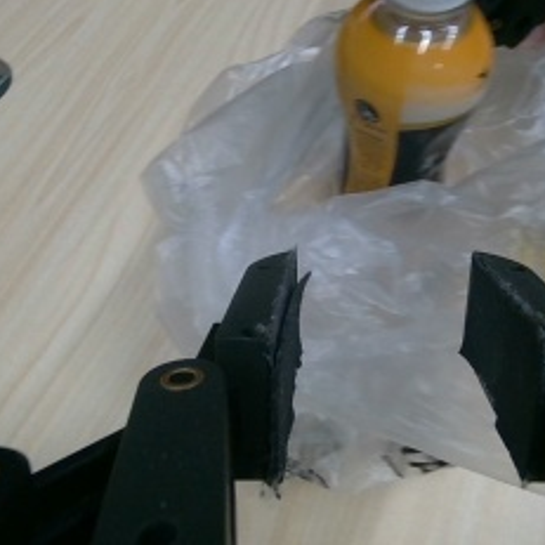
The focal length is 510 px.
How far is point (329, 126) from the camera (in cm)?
25.6
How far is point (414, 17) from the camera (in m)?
0.164
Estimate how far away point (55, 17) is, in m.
0.364
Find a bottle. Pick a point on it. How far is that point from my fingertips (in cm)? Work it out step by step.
Where the fingertips would meet: pixel (383, 296), depth ≈ 11.4 cm
Bottle: pixel (414, 43), depth ≈ 16.9 cm
Ahead = object depth - fingertip depth = 16.9 - 11.4 = 5.5 cm
Right of the fingertips ≈ 1.5 cm
Down from the fingertips ≈ -8.0 cm
Straight-line distance = sqrt(ahead^2 + right^2 + down^2) = sqrt(5.5^2 + 1.5^2 + (-8.0)^2) = 9.8 cm
